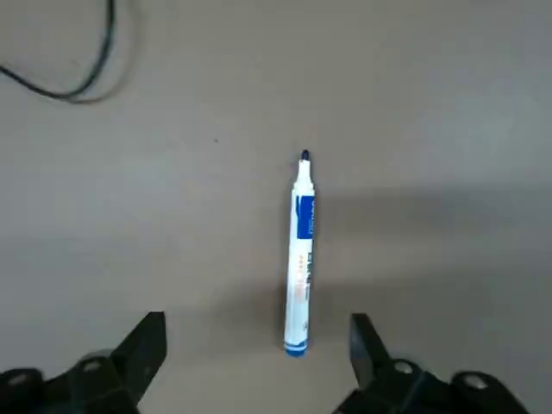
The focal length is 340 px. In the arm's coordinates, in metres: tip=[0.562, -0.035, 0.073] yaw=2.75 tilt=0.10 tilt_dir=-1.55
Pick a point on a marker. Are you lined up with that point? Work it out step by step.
Marker: pixel (298, 260)
Going straight down, the gripper lands at: (271, 281)
Offset right in the image ≈ 0.019 m
Offset up in the image ≈ 0.017 m
Image right, in the arm's axes = (cos(yaw), sin(yaw)) = (cos(2.75), sin(2.75)) = (-0.924, 0.382)
Image up, in the arm's axes = (-sin(yaw), cos(yaw)) = (-0.382, -0.924)
Move = offset right × image right + offset up × image up = 0.019 × (-0.924, 0.382) + 0.017 × (-0.382, -0.924) = (-0.024, -0.008) m
New position = tip + move = (0.562, -0.035) + (-0.024, -0.008) = (0.538, -0.043) m
Length of the move = √((-0.024)² + (-0.008)²) = 0.025 m
Lined up (within 0.02 m)? 0.025 ≥ 0.02, so no
